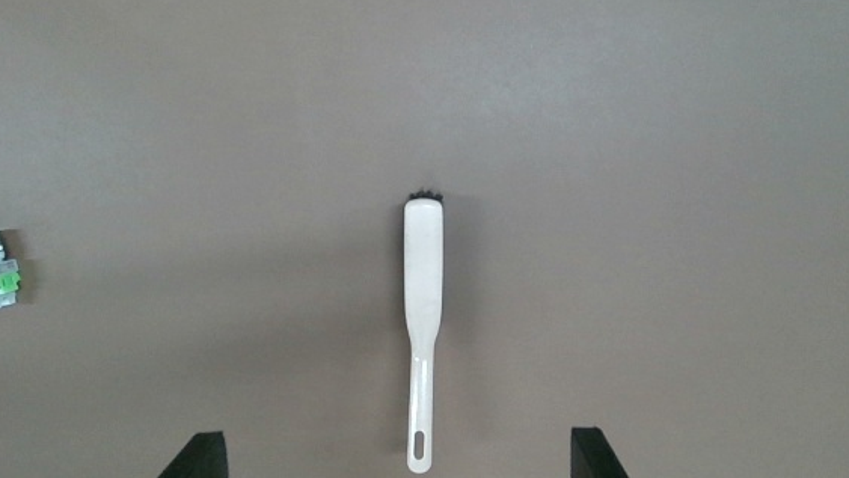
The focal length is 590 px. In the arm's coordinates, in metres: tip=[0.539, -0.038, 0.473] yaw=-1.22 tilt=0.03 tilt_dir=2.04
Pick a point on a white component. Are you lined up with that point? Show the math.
White component: pixel (422, 213)
Going straight down, the gripper lands at: (434, 235)
Offset right in the picture ≈ -0.012 m
Offset up in the picture ≈ 0.022 m
Picture right, in the arm's axes = (cos(yaw), sin(yaw)) = (cos(-1.22), sin(-1.22)) = (0.344, -0.939)
Picture up, in the arm's axes = (-sin(yaw), cos(yaw)) = (0.939, 0.344)
Move = offset right · picture right + offset up · picture up = -0.012 · (0.344, -0.939) + 0.022 · (0.939, 0.344) = (0.017, 0.019) m
Target = tip + move = (0.539, -0.038) + (0.017, 0.019) = (0.556, -0.019) m
Length of the move = √(0.017² + 0.019²) = 0.025 m
Lined up (within 0.02 m)? 0.025 ≥ 0.02, so no
